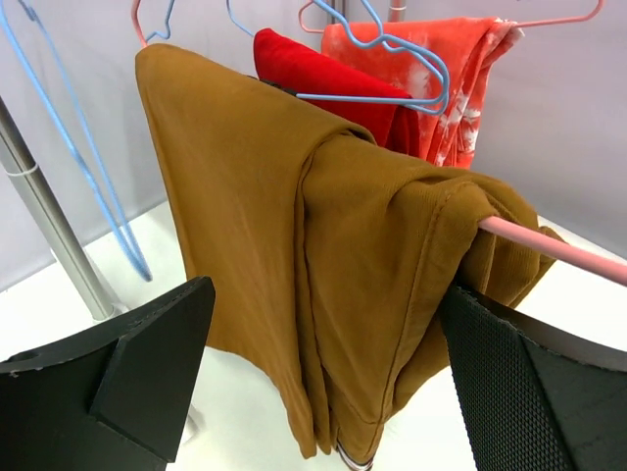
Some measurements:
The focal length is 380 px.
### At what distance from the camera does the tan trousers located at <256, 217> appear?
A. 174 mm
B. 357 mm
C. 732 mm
A.

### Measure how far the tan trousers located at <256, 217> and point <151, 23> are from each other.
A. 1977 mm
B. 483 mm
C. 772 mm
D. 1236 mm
B.

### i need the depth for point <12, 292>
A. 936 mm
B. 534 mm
B.

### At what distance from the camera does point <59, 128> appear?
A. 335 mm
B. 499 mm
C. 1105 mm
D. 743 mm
B.

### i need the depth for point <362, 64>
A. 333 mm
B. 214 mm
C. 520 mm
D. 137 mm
C.

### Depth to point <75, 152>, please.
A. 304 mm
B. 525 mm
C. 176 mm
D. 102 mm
B.

